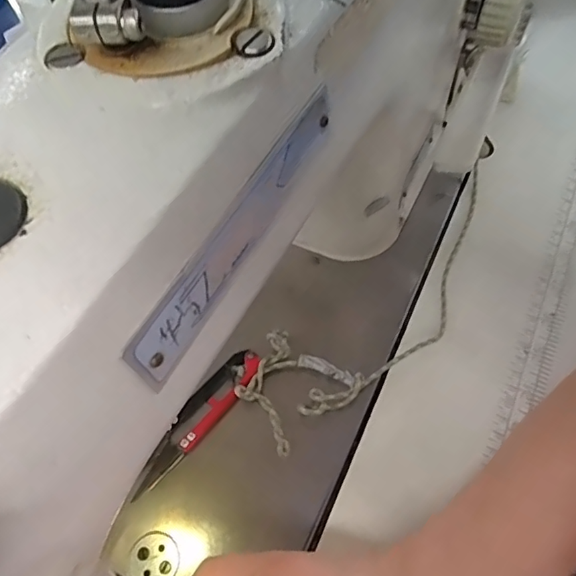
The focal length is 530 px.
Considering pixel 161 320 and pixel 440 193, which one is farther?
pixel 440 193

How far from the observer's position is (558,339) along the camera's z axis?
331 millimetres

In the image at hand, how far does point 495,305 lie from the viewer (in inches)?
13.54

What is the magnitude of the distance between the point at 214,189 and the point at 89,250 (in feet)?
0.12

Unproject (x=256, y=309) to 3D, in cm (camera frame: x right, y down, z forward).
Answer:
(-2.1, 1.4, 34.5)

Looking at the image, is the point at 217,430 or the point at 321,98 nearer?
the point at 321,98

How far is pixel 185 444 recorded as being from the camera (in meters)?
0.31

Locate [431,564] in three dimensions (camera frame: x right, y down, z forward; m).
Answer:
(0.062, 0.119, 0.229)

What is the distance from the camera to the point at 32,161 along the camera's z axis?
0.411 feet

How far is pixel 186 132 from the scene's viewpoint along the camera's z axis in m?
0.13

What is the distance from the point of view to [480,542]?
0.23 m

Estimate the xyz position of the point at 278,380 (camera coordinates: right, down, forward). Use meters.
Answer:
(-0.006, 0.058, 0.333)

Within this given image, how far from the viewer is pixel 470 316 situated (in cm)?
34.3

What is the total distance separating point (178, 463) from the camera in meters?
0.30

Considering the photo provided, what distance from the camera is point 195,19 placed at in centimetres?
14.2

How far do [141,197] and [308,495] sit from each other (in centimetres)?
22.2

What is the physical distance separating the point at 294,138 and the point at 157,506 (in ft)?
0.74

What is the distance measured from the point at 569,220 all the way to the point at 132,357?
0.35 metres

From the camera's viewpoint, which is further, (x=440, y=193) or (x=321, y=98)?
(x=440, y=193)

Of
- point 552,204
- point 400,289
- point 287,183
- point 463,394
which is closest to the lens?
point 287,183

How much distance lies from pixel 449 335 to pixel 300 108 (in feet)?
0.71

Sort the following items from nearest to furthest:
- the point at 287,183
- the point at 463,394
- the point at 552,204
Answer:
the point at 287,183
the point at 463,394
the point at 552,204
